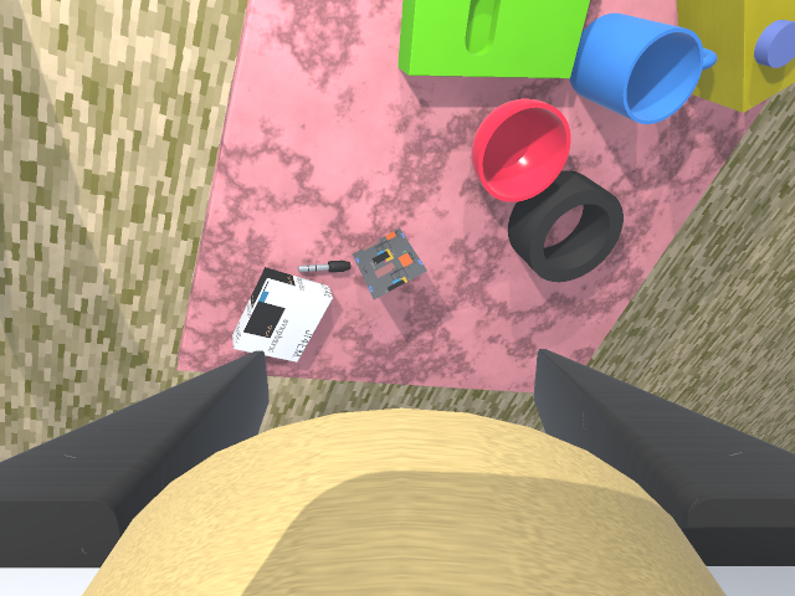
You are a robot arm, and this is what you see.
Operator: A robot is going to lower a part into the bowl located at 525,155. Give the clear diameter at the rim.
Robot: 3.2 in
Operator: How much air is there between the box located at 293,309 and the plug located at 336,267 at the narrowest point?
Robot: 0.3 in
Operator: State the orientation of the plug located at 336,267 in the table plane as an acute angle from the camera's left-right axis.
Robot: 6 deg
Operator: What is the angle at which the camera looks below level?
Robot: 50 deg
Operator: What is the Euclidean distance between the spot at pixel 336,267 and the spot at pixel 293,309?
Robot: 2.3 in
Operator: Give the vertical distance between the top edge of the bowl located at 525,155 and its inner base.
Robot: 1.5 in
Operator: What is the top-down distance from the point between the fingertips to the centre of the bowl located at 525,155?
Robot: 8.6 in
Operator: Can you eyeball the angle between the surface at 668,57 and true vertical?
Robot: 0 deg
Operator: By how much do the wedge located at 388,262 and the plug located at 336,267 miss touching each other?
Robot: 0.2 in
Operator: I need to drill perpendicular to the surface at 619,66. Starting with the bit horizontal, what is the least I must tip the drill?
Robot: 0 deg
